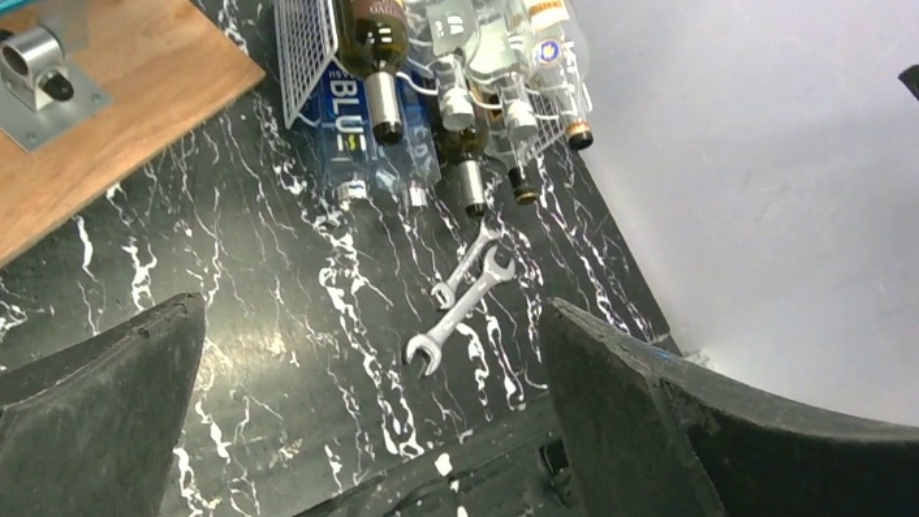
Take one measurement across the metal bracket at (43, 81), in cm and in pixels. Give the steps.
True size ~ 9.1 cm
Edges: (14, 33), (72, 126)
Apparent size = sqrt((72 - 14)**2 + (126 - 33)**2) = 110 px
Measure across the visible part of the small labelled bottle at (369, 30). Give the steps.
True size ~ 6.7 cm
Edges: (339, 34), (405, 27)
Apparent size = sqrt((405 - 339)**2 + (34 - 27)**2) = 66 px
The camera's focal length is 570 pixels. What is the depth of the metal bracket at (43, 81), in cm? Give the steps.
Distance = focal length * true size / apparent size = 570 * 9.1 / 110 = 47.2 cm
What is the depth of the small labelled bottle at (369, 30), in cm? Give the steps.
Distance = focal length * true size / apparent size = 570 * 6.7 / 66 = 57.9 cm
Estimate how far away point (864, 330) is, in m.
0.69
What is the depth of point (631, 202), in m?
0.91
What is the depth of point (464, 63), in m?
0.62
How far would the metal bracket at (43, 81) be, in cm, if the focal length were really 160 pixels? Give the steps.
Distance = focal length * true size / apparent size = 160 * 9.1 / 110 = 13.2 cm
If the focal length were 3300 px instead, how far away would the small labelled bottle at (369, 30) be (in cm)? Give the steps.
Distance = focal length * true size / apparent size = 3300 * 6.7 / 66 = 335.0 cm
